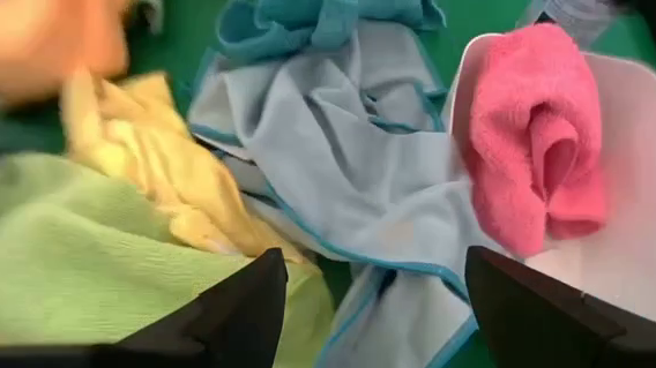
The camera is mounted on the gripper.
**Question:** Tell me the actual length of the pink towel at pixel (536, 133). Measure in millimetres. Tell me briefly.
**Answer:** Approximately 149 mm.

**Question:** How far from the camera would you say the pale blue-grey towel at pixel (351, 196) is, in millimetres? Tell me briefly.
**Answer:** Around 274 mm.

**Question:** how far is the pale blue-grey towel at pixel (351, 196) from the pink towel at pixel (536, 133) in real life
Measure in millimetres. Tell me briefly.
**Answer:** My estimate is 126 mm.

